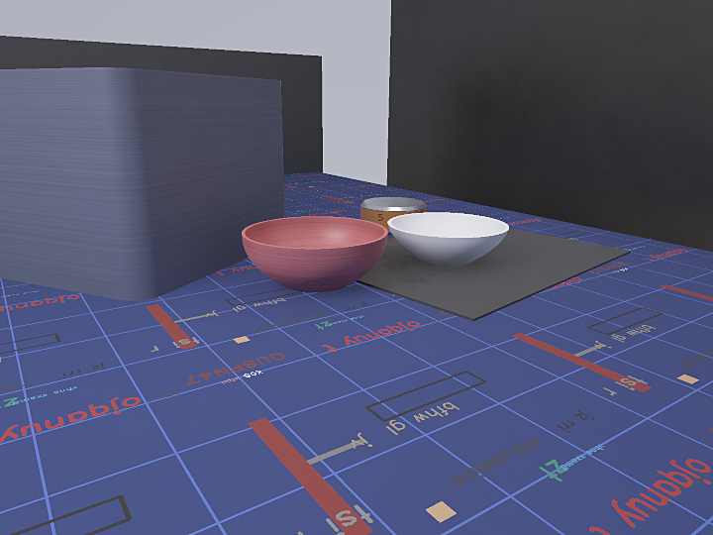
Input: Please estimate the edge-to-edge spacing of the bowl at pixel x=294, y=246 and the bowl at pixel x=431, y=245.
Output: around 2.2 cm
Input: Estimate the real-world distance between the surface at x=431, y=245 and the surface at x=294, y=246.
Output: around 13.4 cm
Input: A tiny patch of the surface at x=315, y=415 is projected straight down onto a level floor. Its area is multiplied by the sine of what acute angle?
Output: around 90 degrees
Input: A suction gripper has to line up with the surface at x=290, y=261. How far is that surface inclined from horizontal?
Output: around 76 degrees
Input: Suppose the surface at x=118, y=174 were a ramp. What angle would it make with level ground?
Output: around 90 degrees
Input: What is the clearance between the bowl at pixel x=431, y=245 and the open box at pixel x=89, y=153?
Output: around 13.5 cm
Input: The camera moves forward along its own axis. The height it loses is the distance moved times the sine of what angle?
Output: around 17 degrees
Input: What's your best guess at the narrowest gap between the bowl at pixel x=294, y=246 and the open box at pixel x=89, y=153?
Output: around 3.9 cm
